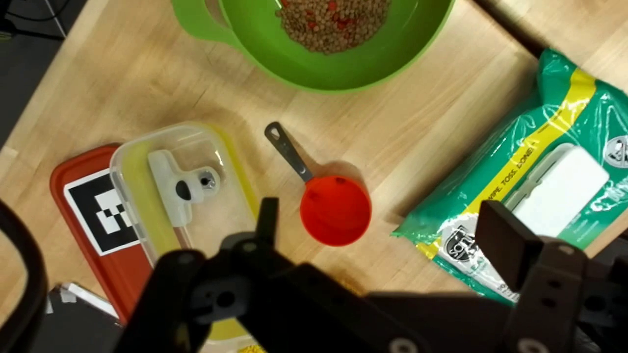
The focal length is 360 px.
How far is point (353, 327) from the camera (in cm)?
7.5
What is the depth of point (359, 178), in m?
0.39
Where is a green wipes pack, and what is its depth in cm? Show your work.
Location: (548, 164)
Edges: (483, 143), (595, 237)
Span in pixels = √((595 - 483)² + (237 - 143)²) = 146 px
Actual span ≈ 14.5 cm
Depth = focal length · actual span / span in pixels = 360 · 14.5 / 146 = 35.8 cm
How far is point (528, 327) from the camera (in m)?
0.07
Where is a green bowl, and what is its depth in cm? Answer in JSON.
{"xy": [341, 72], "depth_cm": 34.4}
